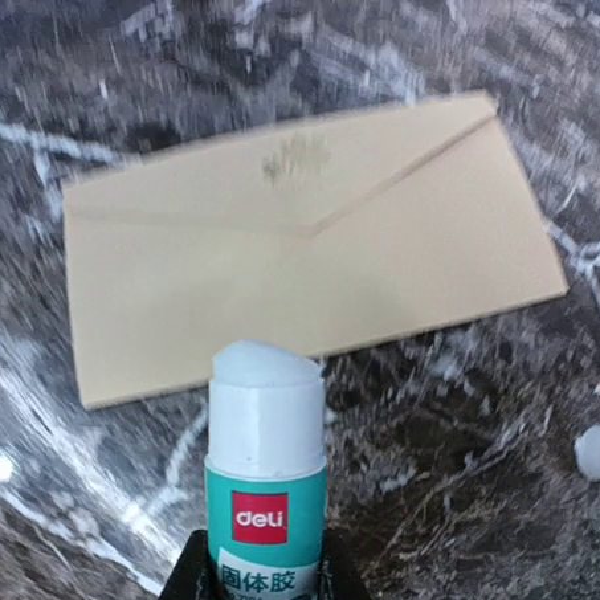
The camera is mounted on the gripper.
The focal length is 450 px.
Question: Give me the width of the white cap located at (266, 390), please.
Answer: Approx. 20 millimeters

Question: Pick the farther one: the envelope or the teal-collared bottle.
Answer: The envelope

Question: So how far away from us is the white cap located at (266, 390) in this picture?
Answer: Approx. 76 millimeters

